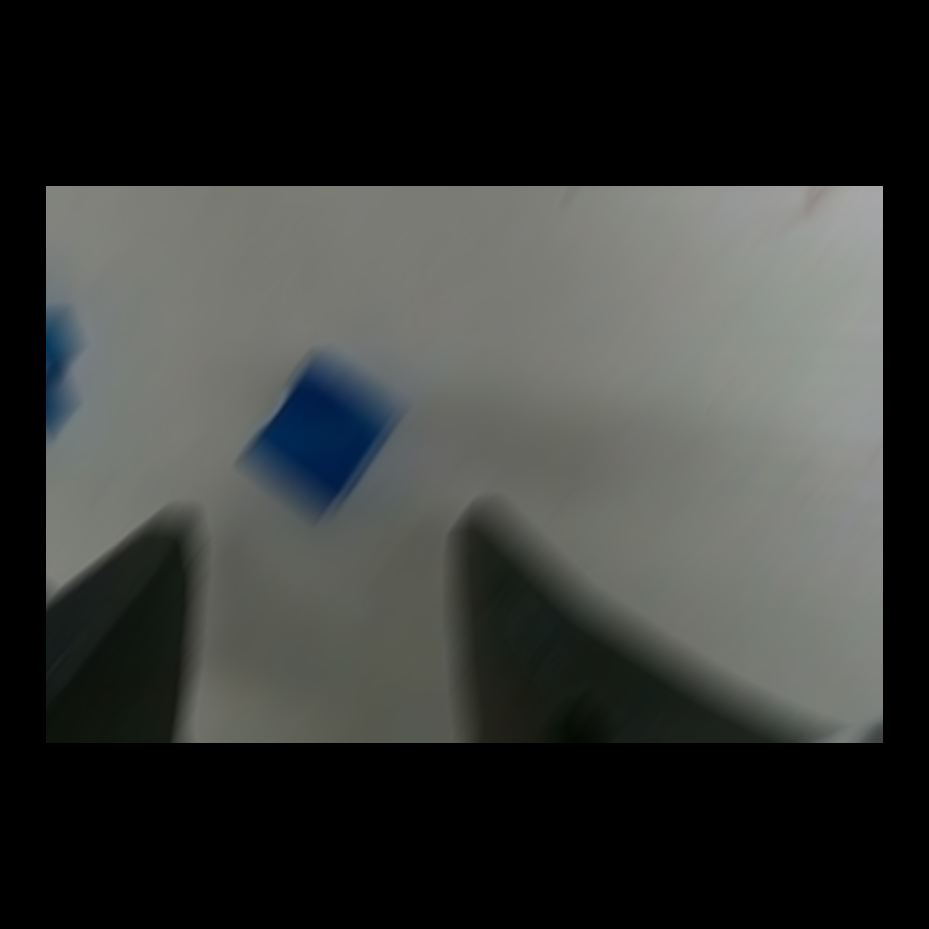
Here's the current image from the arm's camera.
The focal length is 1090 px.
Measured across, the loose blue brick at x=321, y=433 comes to 17 mm.
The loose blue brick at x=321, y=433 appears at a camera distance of 163 mm.
